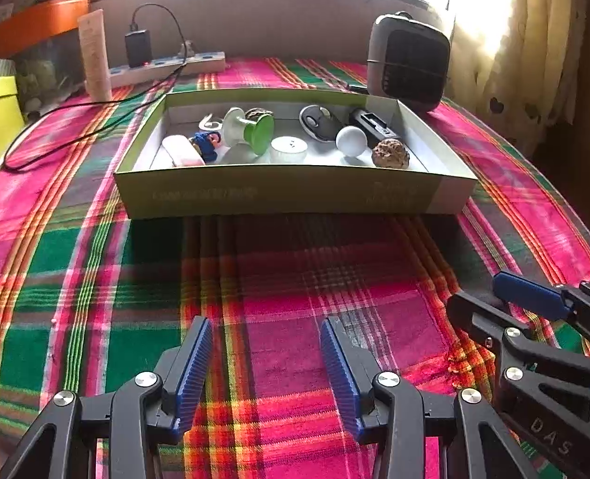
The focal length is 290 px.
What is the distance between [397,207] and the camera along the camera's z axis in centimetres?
18.7

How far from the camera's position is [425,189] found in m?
0.177

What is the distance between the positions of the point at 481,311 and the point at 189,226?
0.548 ft

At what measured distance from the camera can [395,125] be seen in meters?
0.282

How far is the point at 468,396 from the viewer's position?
6.5 centimetres

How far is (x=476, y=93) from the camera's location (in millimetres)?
642

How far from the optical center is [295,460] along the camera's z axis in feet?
0.285

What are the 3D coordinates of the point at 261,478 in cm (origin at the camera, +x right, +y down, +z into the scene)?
(-1.0, 8.9, 8.0)

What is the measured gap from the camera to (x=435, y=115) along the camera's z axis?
0.375 metres

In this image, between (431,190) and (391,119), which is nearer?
(431,190)

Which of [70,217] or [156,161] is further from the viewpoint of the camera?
[156,161]

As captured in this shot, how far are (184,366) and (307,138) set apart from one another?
0.219 metres

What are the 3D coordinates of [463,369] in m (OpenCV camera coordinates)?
(0.087, 0.064, 0.118)

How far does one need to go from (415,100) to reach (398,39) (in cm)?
9.1

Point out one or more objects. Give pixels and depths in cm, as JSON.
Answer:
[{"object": "white round cap", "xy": [289, 149], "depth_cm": 19.7}, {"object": "grey heater", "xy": [409, 61], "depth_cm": 30.6}, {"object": "walnut", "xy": [391, 154], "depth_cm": 20.6}, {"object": "pale tube", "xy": [94, 57], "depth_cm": 26.0}, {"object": "white ball", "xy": [352, 140], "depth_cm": 22.2}]

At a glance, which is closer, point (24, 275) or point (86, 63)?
point (24, 275)

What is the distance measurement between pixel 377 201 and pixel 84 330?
0.606ft

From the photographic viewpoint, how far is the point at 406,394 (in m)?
0.069
